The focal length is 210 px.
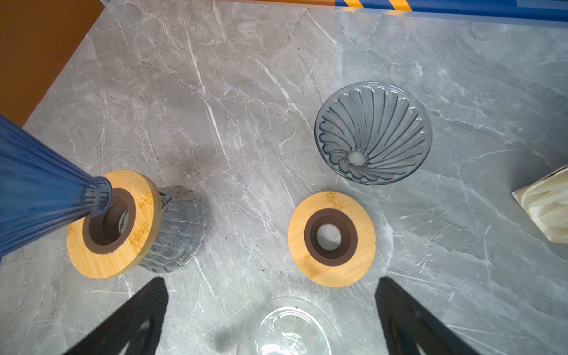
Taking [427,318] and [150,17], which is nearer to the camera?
[427,318]

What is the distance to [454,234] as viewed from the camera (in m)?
0.251

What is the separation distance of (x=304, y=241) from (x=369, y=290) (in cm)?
9.1

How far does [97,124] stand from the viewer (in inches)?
15.08

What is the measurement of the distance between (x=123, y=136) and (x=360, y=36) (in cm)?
45.2

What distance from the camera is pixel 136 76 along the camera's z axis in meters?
0.402

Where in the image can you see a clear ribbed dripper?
(374, 132)

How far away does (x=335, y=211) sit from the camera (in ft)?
0.819

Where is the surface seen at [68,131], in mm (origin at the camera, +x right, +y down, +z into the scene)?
(-432, -86, 389)

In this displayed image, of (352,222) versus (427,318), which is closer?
(427,318)

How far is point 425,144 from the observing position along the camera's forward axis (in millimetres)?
201

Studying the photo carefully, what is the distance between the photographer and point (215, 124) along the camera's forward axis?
0.342 meters

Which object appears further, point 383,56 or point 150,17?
point 150,17

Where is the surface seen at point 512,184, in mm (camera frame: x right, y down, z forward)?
(269, 7, 257)

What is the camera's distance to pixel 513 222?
0.246 metres

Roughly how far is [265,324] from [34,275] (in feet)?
1.250

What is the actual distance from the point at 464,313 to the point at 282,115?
312 millimetres

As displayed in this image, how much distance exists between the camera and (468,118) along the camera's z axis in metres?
0.285
